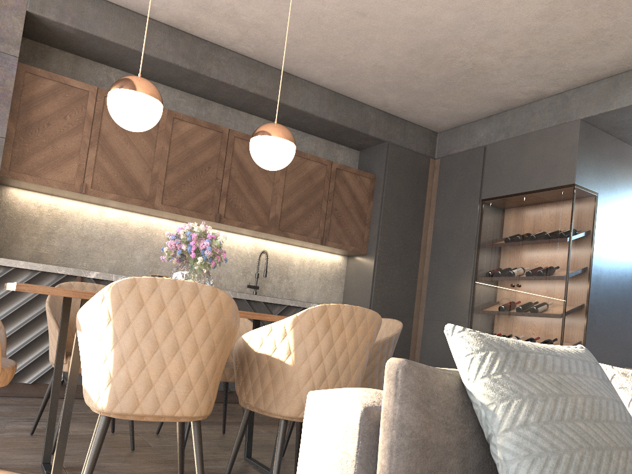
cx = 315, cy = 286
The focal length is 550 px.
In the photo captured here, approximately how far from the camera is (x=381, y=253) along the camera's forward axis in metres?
5.65

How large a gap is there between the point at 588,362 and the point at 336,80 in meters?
4.34

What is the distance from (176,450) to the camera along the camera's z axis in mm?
2891

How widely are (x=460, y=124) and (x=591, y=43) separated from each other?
1855mm

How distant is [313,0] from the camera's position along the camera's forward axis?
3916mm

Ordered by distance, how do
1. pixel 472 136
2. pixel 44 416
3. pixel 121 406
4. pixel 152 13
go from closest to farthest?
pixel 121 406 → pixel 44 416 → pixel 152 13 → pixel 472 136

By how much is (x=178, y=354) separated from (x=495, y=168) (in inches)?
176

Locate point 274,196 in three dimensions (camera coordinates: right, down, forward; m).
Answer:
(-0.39, -0.86, 5.17)

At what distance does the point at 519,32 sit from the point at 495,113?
146 cm

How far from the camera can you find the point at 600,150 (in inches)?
189

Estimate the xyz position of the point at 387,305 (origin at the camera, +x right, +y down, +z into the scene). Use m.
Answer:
(0.75, 0.20, 5.70)

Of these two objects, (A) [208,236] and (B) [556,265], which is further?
(B) [556,265]

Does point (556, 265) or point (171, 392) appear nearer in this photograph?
point (171, 392)

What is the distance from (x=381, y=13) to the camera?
397 centimetres

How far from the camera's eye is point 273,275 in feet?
18.2

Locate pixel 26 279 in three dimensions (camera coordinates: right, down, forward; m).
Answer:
(-2.04, -0.05, 3.85)

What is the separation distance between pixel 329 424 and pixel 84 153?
12.3ft

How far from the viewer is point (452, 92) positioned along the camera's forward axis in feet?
16.7

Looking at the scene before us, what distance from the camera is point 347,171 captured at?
5.62 metres

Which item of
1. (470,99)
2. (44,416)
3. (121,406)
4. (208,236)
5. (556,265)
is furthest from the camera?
(470,99)

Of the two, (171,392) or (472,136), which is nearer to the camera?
(171,392)

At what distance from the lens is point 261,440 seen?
3.39 m

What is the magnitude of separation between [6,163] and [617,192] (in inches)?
201
